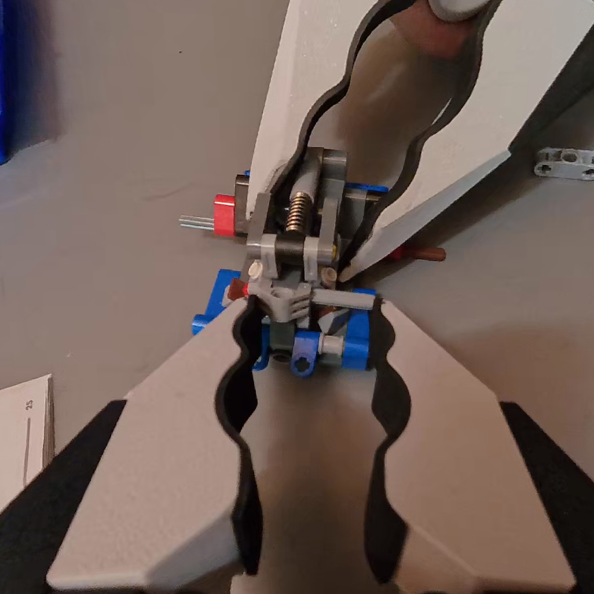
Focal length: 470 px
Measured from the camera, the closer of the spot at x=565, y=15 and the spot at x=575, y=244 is the spot at x=565, y=15.
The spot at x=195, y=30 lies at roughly 27.9 centimeters from the camera.
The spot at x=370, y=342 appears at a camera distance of 13.3 centimeters.
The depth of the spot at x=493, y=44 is 13.8 centimeters.
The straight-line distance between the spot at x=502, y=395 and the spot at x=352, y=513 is 6.3 centimeters.
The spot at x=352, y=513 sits 13.9 centimeters from the camera.
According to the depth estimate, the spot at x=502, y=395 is 14.8 centimeters from the camera.
